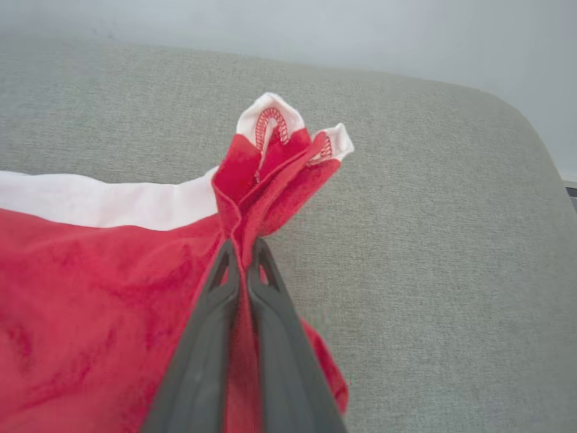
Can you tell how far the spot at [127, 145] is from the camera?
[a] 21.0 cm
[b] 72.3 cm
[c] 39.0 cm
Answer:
a
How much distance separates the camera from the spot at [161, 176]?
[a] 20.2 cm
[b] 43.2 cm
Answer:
a
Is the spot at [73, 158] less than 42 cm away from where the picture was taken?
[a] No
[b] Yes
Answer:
b
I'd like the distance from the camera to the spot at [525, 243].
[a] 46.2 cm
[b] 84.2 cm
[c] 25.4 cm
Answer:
c
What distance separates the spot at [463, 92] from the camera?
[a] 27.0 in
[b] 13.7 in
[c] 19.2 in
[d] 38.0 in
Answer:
b
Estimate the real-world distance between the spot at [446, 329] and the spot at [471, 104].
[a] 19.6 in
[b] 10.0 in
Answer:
b
